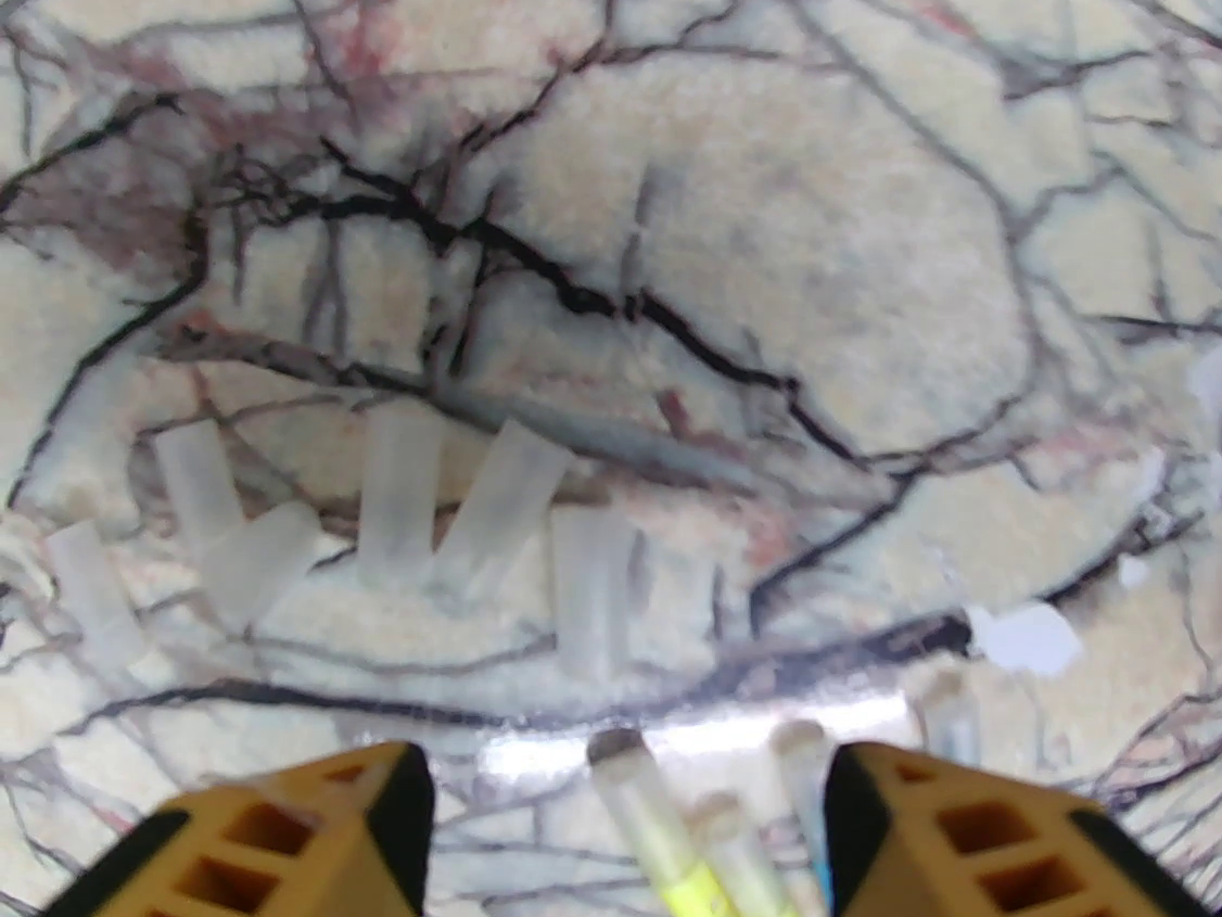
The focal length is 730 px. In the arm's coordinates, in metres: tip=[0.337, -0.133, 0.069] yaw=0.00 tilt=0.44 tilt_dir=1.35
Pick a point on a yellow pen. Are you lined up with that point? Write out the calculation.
Yellow pen: pixel (629, 784)
Where the gripper would land: (564, 619)
Error right in the picture ~ 0.015 m
Error up in the picture ~ -0.045 m
Picture right, in the arm's axes = (cos(yaw), sin(yaw)) = (cos(0.00), sin(0.00)) = (1.000, 0.000)
Picture up, in the arm's axes = (-sin(yaw), cos(yaw)) = (0.000, 1.000)
Move = error right * picture right + error up * picture up = 0.015 * (1.000, 0.000) + (-0.045) * (0.000, 1.000) = (0.015, -0.045) m
Goal = tip + move = (0.337, -0.133) + (0.015, -0.045) = (0.352, -0.178) m
Length of the move = sqrt(0.015**2 + (-0.045)**2) = 0.047 m
Lined up (within 0.02 m)? 0.047 >= 0.02, so no
